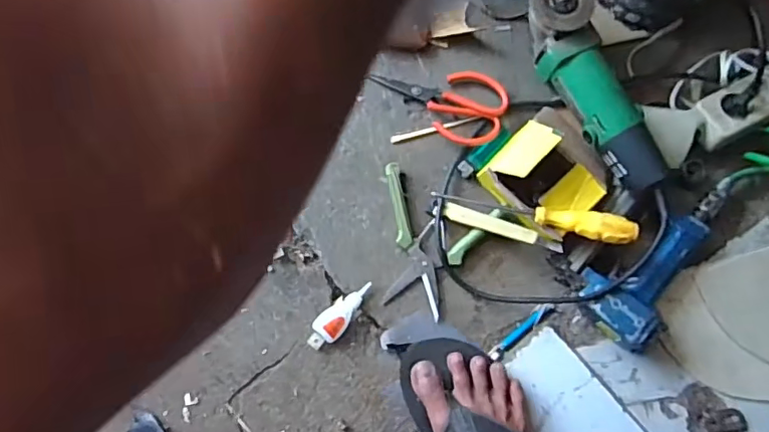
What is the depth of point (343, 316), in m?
0.632
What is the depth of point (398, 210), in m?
0.657
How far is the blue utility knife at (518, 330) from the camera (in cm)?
66.4
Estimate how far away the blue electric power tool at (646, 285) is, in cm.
65.5
